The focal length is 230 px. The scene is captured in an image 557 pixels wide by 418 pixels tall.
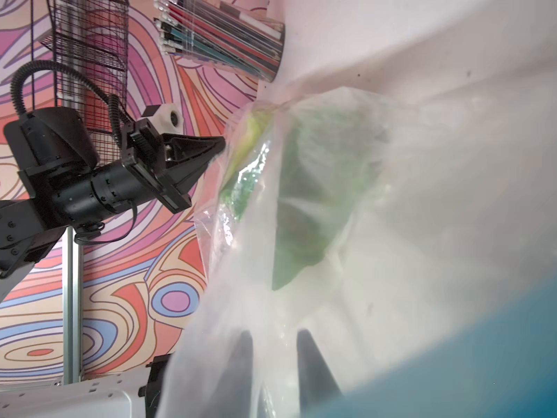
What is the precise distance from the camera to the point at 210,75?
545 millimetres

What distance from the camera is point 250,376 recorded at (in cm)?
7.2

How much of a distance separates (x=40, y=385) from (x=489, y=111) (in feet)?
2.94

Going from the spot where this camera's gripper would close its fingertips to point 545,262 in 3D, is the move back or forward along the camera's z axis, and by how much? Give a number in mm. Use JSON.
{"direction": "back", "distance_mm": 20}

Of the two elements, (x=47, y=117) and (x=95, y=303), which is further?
(x=95, y=303)

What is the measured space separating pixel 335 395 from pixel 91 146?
1.146 feet

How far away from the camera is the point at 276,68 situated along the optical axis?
0.38 m

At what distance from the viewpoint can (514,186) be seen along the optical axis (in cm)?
8.2

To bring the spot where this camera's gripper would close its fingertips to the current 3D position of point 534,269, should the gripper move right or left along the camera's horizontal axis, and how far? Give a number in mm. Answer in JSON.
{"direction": "right", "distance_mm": 85}

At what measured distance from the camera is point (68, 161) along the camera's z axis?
10.30 inches

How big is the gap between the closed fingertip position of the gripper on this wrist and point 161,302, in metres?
0.62

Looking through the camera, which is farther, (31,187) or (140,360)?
(140,360)

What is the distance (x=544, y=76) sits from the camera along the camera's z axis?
0.07 m

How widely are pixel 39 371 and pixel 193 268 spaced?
411 mm

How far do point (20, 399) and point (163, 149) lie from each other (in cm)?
34.5

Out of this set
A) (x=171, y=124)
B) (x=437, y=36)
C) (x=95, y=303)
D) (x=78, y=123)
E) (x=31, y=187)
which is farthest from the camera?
(x=95, y=303)

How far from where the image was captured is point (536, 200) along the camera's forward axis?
0.252 feet

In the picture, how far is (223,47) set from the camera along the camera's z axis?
1.157ft

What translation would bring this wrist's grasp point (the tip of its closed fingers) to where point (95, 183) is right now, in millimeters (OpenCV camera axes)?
(-212, -78, 172)

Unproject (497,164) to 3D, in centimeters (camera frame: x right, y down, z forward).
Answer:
(7.8, -1.5, 8.5)

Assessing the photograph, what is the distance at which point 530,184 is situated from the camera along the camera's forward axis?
0.256 ft

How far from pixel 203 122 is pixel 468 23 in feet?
1.79

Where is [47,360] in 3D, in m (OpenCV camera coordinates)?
(-0.551, 0.336, 0.544)

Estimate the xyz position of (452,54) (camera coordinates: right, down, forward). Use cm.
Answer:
(7.3, -6.0, 9.9)

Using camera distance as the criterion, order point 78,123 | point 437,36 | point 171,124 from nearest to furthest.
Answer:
point 437,36
point 78,123
point 171,124

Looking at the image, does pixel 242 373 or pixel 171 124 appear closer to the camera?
pixel 242 373

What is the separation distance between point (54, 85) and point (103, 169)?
333 millimetres
